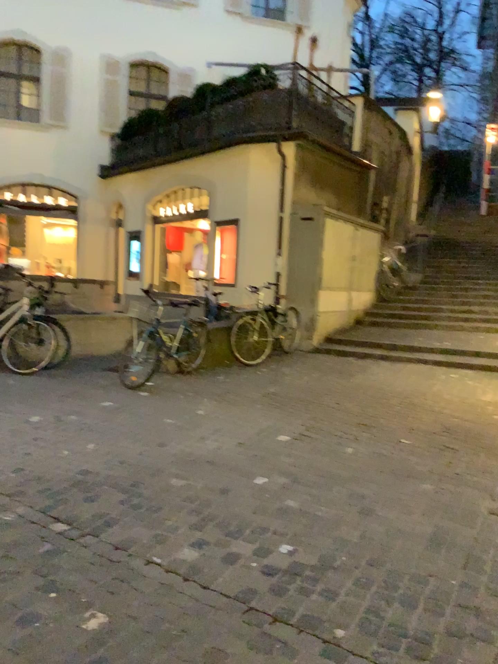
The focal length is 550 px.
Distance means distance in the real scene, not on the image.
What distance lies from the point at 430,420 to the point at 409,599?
2692mm

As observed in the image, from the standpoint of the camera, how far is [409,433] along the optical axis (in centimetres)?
447

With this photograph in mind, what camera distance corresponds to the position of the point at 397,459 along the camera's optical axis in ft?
12.8

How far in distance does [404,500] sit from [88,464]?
203 cm

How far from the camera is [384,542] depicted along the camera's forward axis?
9.06 feet

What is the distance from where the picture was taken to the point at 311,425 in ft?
15.2

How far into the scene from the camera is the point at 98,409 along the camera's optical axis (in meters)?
4.83

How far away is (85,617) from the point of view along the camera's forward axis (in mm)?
2098

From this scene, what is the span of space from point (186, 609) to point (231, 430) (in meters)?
2.26

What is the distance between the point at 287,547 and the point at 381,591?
1.65 ft

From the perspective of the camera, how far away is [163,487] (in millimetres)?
3322

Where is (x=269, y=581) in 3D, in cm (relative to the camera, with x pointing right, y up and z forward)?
(10, -112, 240)

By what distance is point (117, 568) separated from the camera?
2.45 meters

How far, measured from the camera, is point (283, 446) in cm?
411

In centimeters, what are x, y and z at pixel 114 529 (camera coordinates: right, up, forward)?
(-68, -104, 280)

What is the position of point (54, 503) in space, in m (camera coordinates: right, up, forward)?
(-1.08, -1.00, 3.06)
